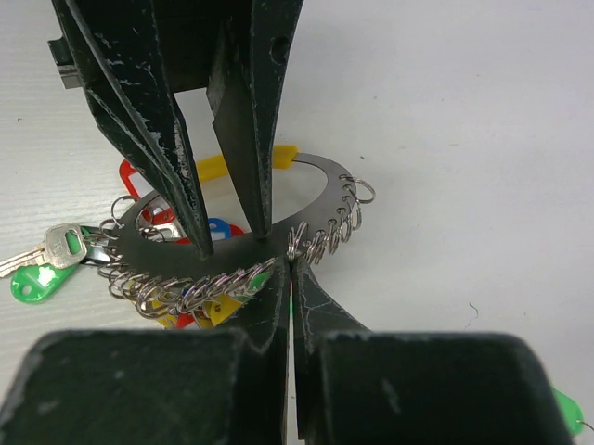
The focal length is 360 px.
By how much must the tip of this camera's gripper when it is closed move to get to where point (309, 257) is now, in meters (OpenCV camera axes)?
(0.007, -0.002, 0.007)

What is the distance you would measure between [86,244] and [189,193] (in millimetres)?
105

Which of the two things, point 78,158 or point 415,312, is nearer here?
point 78,158

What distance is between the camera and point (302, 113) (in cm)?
25.4

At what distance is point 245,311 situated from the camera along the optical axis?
3.53 inches

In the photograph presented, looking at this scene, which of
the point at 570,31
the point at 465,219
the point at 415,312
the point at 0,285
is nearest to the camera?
the point at 0,285

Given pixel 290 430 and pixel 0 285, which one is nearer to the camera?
pixel 290 430

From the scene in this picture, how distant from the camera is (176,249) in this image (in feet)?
0.574

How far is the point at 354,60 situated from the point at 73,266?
0.236 m

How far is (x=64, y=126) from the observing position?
218 mm

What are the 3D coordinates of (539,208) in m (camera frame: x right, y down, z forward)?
(0.189, -0.012, 0.279)

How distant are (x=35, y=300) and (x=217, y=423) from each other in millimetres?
211

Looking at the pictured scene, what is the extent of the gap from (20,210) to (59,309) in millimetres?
61

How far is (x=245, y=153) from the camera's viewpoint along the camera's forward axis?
0.475ft

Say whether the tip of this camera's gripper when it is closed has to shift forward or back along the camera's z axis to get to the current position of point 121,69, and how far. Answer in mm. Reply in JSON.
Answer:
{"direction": "back", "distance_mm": 49}

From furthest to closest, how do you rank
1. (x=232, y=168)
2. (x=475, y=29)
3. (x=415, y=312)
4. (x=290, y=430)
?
(x=475, y=29)
(x=415, y=312)
(x=232, y=168)
(x=290, y=430)

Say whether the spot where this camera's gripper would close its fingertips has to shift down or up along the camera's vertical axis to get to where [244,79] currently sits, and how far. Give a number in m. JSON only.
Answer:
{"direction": "up", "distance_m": 0.067}

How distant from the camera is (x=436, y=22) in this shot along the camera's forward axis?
30.2 centimetres

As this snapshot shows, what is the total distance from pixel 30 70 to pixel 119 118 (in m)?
0.143

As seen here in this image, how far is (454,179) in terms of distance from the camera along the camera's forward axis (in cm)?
26.9

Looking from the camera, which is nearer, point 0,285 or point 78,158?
point 0,285

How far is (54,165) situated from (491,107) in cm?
31.9

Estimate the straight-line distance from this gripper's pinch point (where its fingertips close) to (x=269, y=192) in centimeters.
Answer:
3.1

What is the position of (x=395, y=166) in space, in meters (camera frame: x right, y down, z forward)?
(0.071, -0.041, 0.260)

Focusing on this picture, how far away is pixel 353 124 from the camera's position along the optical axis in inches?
10.28

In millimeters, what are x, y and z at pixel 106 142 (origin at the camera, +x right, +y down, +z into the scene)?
(-117, -50, 221)

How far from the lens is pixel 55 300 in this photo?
195 millimetres
